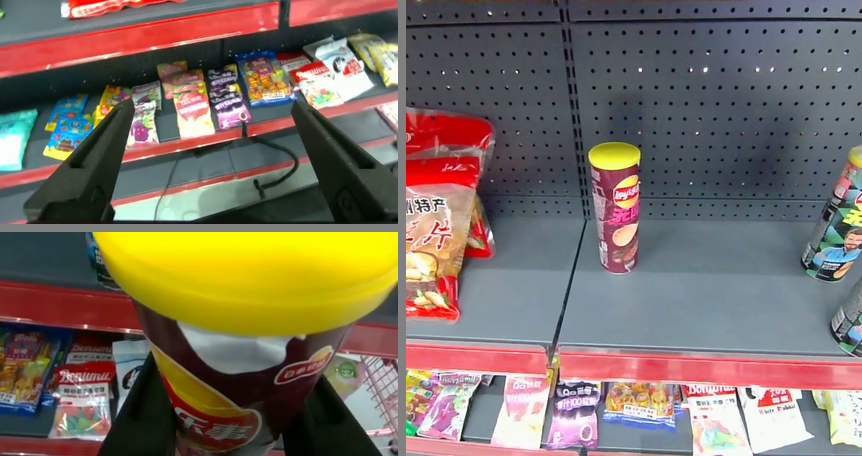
Looking at pixel (x=41, y=405) and pixel (x=349, y=448), the one further back is pixel (x=41, y=405).
Looking at pixel (x=79, y=322) and pixel (x=72, y=358), the one further back is pixel (x=72, y=358).
Pixel (x=113, y=386) has a depth from the camera of twenty-six inches.
In this photo, of pixel (x=21, y=292) and pixel (x=201, y=411), the more distant one is pixel (x=21, y=292).
The segment joining pixel (x=79, y=322) and pixel (x=41, y=405) has a length of seventeen inches.
The real-world distance between pixel (x=21, y=292) and pixel (x=201, y=411) is approximately eleven inches.
